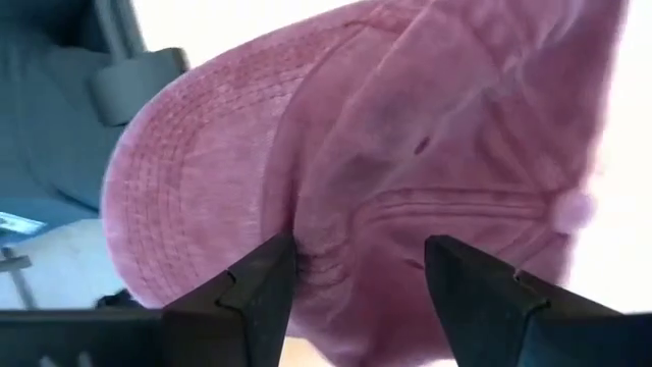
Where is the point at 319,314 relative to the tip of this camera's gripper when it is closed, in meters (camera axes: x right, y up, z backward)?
(-0.014, -0.025, -0.004)

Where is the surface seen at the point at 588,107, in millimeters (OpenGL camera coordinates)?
(93, 29, -117)

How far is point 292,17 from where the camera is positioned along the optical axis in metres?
0.142

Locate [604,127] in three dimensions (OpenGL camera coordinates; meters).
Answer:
(0.103, 0.022, -0.122)

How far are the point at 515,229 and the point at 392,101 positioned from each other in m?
0.069

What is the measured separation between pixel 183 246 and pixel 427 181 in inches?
3.66

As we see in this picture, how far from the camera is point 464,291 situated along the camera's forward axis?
80 mm

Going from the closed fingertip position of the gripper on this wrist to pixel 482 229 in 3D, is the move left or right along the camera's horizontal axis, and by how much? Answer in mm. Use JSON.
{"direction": "right", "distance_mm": 46}

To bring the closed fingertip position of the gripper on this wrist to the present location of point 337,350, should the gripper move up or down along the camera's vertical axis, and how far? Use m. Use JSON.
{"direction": "down", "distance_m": 0.040}

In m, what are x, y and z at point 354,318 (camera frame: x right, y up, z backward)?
(0.009, -0.047, -0.116)

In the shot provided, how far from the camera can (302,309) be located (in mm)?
111

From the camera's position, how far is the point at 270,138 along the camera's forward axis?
11.1 centimetres

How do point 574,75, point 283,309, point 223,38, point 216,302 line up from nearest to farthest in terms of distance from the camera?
point 216,302 → point 283,309 → point 574,75 → point 223,38

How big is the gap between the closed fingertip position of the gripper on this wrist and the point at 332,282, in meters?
0.016

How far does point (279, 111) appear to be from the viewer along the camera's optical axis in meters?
0.109

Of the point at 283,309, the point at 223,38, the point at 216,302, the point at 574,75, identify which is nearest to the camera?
the point at 216,302

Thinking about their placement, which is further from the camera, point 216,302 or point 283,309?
point 283,309

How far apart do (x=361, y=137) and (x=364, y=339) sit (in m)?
0.072

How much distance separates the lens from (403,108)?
0.103 m

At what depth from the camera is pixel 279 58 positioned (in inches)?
4.27

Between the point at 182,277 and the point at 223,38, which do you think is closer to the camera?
the point at 182,277

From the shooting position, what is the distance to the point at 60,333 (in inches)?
1.38

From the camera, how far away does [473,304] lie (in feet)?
0.249

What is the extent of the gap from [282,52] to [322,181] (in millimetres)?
45

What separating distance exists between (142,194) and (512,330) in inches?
4.70

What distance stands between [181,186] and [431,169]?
89 mm

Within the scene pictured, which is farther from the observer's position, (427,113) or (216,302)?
(427,113)
